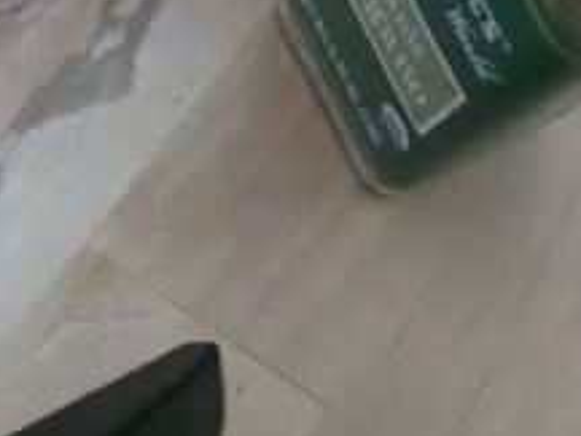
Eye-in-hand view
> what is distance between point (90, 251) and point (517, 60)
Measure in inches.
They're about 3.1 in apart.
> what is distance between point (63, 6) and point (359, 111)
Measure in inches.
They're about 2.1 in apart.
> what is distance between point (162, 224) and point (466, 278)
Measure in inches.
They're about 2.1 in apart.
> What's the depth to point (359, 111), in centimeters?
I'd estimate 13.8 cm.
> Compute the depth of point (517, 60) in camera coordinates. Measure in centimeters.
Somewhere near 9.5 cm.
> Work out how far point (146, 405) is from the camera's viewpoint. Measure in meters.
0.088 m.
